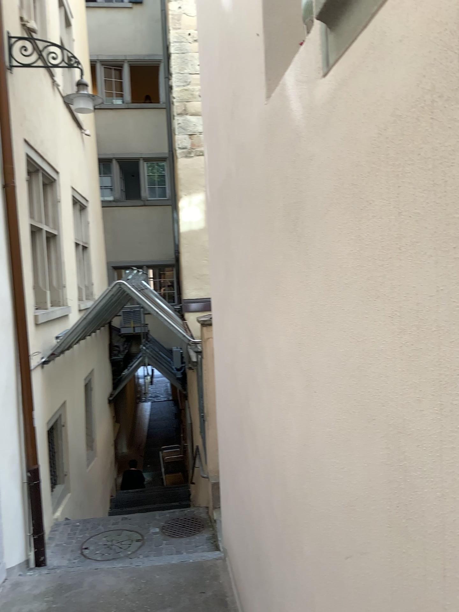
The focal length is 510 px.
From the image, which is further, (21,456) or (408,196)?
(21,456)

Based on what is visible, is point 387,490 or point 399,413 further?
point 387,490

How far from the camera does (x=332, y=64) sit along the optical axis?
1149 mm

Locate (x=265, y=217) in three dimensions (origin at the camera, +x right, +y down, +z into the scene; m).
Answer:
(0.13, -0.33, 1.94)

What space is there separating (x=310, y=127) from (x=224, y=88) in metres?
1.66

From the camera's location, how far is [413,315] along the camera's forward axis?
2.77 ft

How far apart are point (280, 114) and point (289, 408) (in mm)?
971

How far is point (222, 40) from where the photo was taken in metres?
2.80

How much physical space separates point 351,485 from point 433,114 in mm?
819

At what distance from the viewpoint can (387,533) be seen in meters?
1.00

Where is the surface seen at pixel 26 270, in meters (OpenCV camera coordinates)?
(-1.90, -0.32, 4.76)

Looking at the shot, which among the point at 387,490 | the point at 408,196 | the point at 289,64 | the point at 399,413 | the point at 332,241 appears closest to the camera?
the point at 408,196

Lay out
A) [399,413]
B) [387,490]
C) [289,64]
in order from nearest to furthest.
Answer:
[399,413]
[387,490]
[289,64]

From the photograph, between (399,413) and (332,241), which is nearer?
(399,413)

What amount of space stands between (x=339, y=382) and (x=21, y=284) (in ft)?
13.2

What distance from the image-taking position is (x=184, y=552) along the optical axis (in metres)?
4.45

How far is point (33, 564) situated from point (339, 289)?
419 centimetres

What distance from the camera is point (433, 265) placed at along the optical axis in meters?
0.77

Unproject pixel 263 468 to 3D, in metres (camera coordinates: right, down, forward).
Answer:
(0.15, 0.74, 2.29)

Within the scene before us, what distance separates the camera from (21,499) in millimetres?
4242

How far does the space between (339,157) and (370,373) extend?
1.58 feet

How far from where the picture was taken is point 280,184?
1.69 metres

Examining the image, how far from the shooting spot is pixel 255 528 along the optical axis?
2.58m
